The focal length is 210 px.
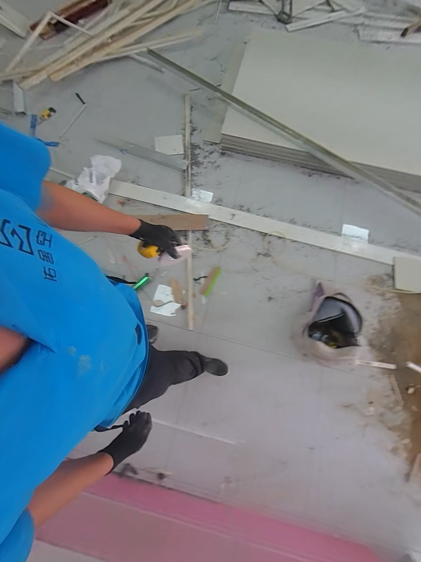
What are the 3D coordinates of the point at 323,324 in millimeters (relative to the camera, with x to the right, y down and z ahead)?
(644, 251, 1207)

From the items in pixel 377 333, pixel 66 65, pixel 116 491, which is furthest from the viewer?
pixel 66 65

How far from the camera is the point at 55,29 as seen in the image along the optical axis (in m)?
1.347

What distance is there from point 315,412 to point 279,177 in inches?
58.61

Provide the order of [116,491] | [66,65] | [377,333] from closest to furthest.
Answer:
[116,491] → [377,333] → [66,65]

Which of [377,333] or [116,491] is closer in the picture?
[116,491]

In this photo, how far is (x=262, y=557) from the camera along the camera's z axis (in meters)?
0.877

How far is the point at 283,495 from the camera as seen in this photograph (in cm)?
107.1

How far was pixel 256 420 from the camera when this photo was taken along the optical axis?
1165 millimetres

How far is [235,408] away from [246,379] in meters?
0.165

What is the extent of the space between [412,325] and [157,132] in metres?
2.073

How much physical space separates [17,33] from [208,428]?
2641 mm

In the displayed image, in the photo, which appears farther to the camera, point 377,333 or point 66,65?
point 66,65

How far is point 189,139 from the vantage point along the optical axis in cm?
156.2

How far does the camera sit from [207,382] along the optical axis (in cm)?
125.8

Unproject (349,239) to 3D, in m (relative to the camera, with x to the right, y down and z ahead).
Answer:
(0.901, -0.269, 1.368)

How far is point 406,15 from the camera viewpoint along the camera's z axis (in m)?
1.312

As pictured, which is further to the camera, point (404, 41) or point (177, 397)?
point (404, 41)

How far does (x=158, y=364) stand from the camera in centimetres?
72.9

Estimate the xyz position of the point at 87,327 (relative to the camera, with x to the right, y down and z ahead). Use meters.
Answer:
(-0.152, 0.058, 0.262)

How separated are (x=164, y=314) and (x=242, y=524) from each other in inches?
42.25

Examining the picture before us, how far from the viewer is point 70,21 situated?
132.5 centimetres

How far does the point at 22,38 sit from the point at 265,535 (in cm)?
304.3
